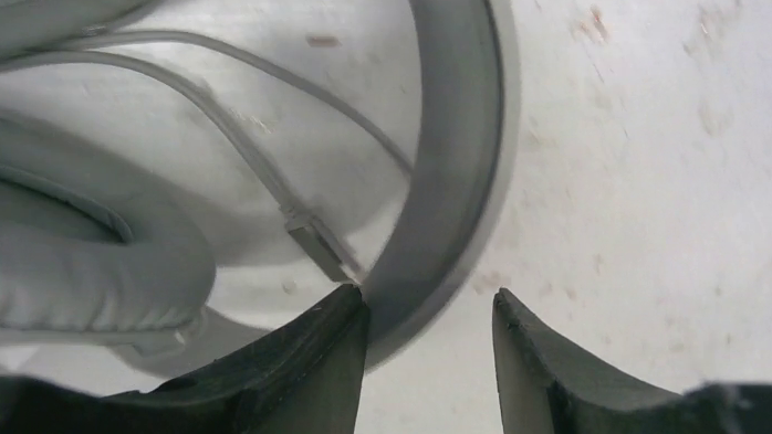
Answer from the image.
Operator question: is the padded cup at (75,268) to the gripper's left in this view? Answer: yes
